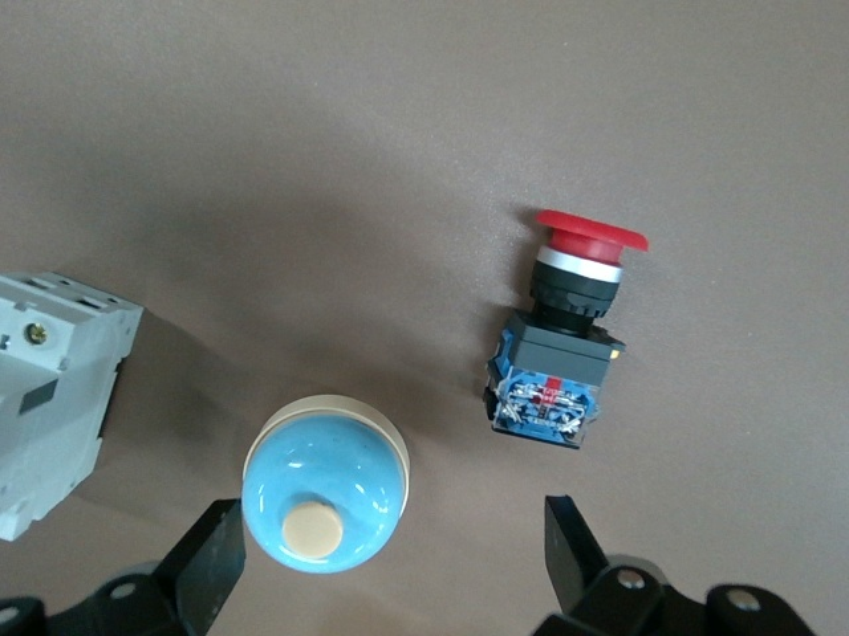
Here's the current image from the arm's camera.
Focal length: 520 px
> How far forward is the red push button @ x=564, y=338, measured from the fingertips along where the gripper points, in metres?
approximately 0.012 metres
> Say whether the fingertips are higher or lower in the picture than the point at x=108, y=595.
higher
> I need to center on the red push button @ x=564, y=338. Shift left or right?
right
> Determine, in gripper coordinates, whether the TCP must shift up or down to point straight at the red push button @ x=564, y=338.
up
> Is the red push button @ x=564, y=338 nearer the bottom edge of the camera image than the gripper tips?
no
